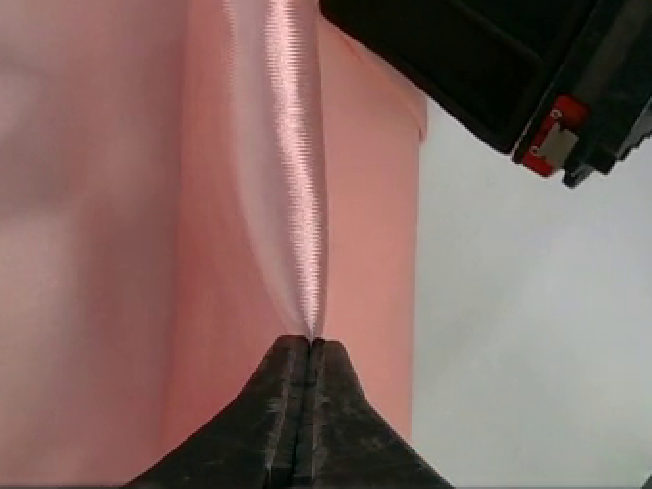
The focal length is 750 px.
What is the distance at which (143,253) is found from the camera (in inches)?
8.31

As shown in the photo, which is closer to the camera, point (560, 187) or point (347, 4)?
point (347, 4)

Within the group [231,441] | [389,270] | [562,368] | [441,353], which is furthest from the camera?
[562,368]

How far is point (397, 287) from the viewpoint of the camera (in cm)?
28.4

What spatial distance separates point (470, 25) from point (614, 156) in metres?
0.052

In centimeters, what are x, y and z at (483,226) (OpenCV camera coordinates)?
(6.6, -0.7, 31.2)

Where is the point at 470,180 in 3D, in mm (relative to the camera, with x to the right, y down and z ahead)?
(58, -26, 300)

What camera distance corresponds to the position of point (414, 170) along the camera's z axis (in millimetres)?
277

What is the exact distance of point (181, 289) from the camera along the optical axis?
215mm

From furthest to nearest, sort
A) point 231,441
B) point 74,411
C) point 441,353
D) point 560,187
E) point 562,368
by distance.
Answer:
point 562,368
point 560,187
point 441,353
point 74,411
point 231,441

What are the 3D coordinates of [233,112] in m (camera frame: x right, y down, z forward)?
(-0.019, -0.027, 0.153)

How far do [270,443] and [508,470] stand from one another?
30.7 cm

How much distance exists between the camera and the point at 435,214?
290mm

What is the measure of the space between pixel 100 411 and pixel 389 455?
14.8 centimetres

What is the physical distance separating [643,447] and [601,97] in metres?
0.376

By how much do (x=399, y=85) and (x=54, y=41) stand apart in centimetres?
12.0

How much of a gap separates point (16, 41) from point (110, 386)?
9.5 cm

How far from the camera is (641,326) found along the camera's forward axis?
430 millimetres

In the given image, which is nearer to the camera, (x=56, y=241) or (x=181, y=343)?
(x=56, y=241)

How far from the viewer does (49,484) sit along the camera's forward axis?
0.676 ft

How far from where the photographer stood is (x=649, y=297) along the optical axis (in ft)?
1.409

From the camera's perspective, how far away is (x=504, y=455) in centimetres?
36.1

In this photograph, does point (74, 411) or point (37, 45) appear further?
point (74, 411)
